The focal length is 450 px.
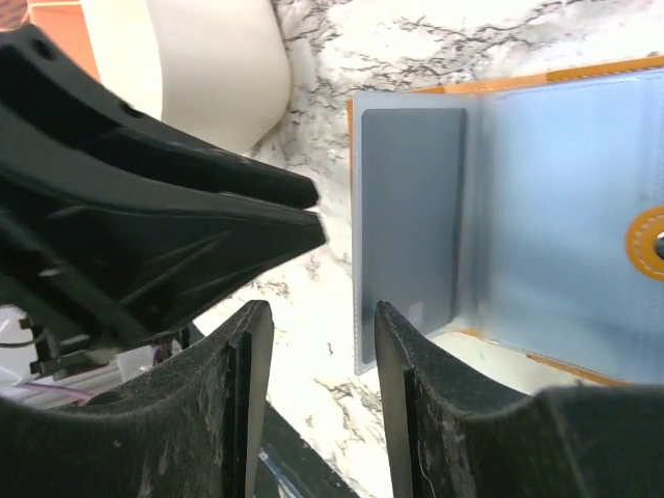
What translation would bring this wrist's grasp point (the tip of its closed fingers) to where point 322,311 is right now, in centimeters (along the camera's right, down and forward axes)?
(-0.3, 2.0, 13.8)

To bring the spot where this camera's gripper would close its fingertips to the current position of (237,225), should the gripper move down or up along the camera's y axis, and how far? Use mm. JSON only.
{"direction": "up", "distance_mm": 28}

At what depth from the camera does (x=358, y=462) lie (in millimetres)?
286

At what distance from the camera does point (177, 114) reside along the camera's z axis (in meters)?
0.239

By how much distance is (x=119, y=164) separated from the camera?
0.169 metres

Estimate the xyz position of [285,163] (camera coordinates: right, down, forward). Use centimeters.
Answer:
(-2.9, -5.5, 28.9)

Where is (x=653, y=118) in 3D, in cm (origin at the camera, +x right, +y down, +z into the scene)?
(8.9, -3.6, 12.2)

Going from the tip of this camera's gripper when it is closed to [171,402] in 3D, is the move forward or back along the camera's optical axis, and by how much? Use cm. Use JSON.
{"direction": "back", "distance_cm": 8.1}

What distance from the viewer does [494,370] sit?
192 mm

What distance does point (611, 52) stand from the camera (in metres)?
0.137

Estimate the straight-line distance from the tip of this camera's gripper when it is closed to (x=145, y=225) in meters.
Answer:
0.065

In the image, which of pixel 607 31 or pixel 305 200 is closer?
pixel 607 31

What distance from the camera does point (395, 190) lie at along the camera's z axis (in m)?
0.149

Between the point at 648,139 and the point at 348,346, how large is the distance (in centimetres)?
19.0

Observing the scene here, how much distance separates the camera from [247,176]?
0.601 feet

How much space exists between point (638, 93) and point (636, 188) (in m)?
0.026

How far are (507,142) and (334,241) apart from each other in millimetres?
125

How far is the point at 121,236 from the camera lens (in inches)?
5.96

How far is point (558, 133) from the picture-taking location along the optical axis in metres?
0.145

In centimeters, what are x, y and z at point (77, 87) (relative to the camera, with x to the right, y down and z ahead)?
(-8.7, -5.5, 15.4)

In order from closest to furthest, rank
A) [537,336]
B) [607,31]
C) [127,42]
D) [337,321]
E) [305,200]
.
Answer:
[607,31], [537,336], [305,200], [337,321], [127,42]

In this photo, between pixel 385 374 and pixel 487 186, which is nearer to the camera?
pixel 385 374

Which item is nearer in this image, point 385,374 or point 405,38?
point 385,374

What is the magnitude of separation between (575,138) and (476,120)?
3.7 cm

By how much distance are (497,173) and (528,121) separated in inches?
0.81

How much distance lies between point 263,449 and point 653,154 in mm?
376

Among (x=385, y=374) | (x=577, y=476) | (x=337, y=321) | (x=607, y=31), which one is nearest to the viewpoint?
(x=577, y=476)
